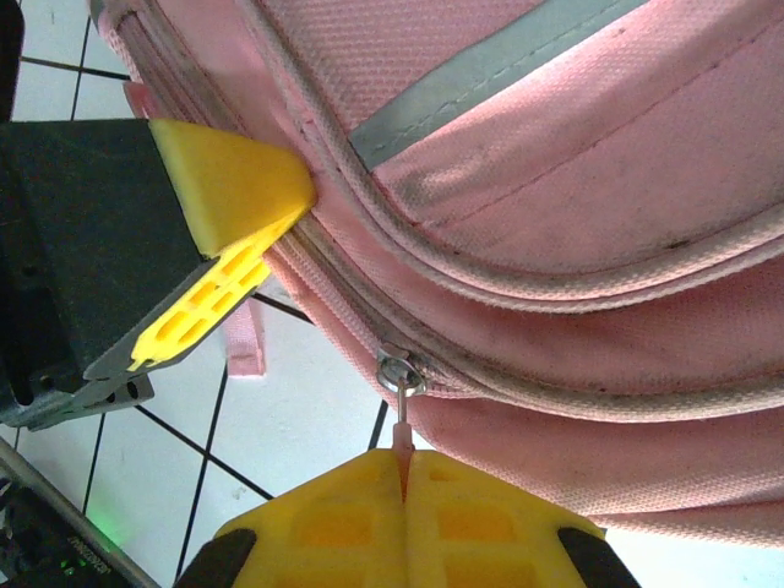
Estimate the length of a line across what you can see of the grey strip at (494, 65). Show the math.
True size ≈ 1.1 cm
Endpoints: (480, 42), (507, 86)
Size in pixels = √((507 - 480)² + (86 - 42)²) = 52 px
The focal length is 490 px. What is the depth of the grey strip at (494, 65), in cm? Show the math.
Depth = focal length × true size / size in pixels = 490 × 1.1 / 52 = 10.4 cm
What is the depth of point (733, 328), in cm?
10.3
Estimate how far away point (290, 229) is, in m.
0.135
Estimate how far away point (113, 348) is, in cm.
10.1
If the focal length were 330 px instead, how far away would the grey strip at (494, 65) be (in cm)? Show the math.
Depth = focal length × true size / size in pixels = 330 × 1.1 / 52 = 7.0 cm
